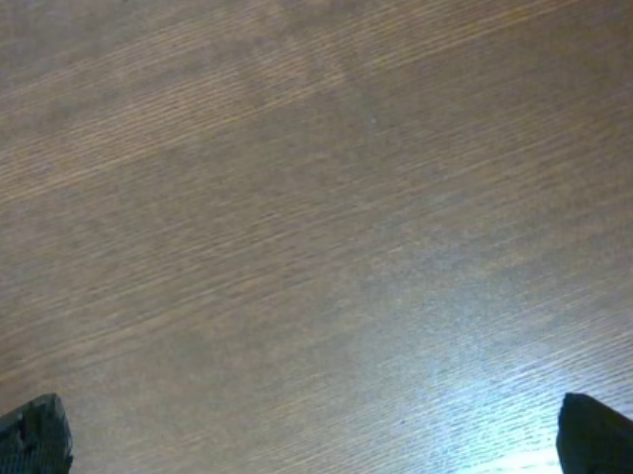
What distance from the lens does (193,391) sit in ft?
0.924

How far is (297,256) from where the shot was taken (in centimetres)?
29.0

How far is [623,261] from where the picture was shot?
0.312 meters

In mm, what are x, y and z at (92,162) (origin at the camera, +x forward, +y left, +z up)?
(278, 132, 44)

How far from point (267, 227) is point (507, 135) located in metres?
0.161

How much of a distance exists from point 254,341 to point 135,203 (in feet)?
0.353

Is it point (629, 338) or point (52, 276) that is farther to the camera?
point (629, 338)

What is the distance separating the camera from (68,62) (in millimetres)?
278

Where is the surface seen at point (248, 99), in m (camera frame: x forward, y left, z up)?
(0.289, 0.041, 0.082)

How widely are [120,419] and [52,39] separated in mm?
228

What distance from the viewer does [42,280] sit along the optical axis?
0.898 ft

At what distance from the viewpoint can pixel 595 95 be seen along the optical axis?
0.313 m

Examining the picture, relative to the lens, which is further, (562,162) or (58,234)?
(562,162)

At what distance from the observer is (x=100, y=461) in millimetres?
275

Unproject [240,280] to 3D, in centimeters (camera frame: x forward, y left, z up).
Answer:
(28.6, 4.5, -2.6)

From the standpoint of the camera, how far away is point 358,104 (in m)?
0.296

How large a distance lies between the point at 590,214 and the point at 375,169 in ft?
0.465

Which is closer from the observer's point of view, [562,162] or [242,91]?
[242,91]

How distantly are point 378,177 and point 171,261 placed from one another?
13.5 cm

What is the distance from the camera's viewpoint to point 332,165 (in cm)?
29.3

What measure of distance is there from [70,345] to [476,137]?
276 mm
